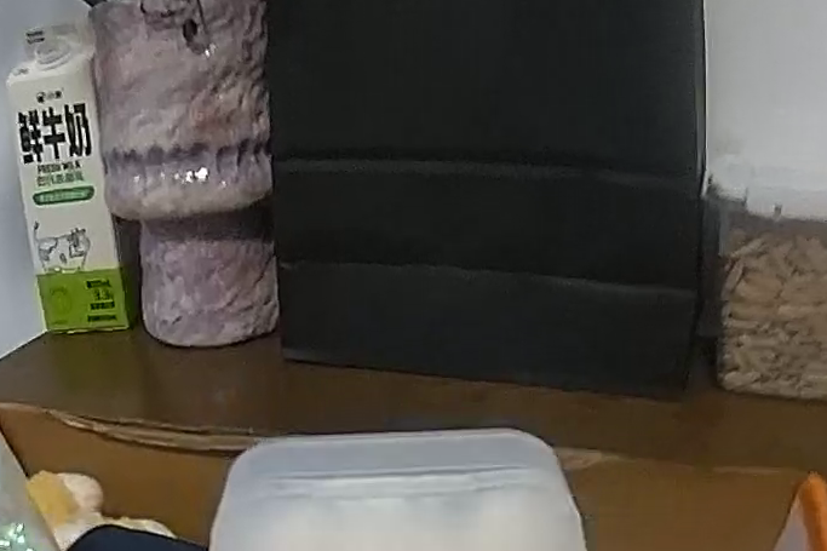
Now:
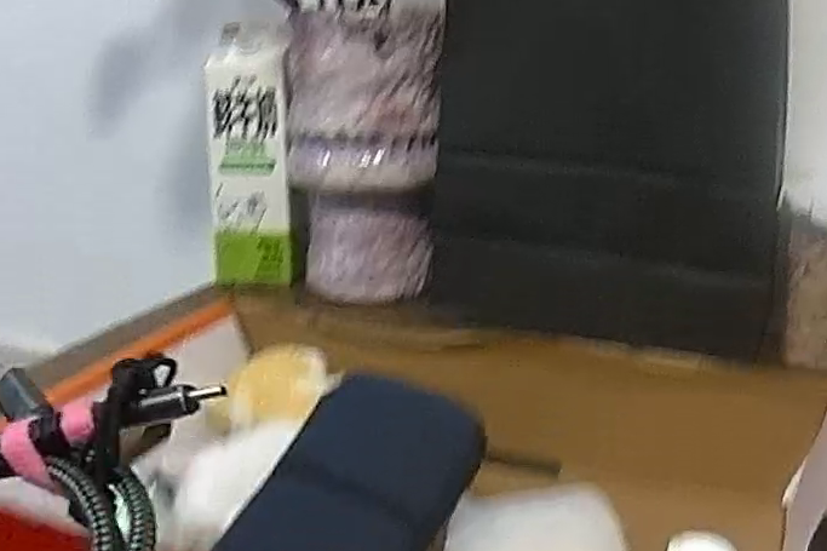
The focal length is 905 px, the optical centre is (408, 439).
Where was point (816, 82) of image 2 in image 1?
[739, 32]
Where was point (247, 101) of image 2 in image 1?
[55, 118]
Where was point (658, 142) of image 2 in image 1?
[542, 124]
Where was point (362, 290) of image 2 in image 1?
[204, 331]
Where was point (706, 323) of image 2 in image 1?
[620, 348]
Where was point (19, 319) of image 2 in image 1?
out of view
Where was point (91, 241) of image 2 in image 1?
out of view
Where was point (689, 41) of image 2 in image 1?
out of view
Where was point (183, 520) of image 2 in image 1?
out of view
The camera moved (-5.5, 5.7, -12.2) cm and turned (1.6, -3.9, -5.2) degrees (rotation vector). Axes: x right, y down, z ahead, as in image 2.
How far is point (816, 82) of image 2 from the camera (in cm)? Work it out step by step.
Same point in image 1: (739, 32)
Lens distortion: too large to triangulate
Depth ≈ 61.2 cm
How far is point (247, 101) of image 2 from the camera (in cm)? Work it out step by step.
Same point in image 1: (55, 118)
Lens distortion: too large to triangulate
Depth ≈ 73.3 cm
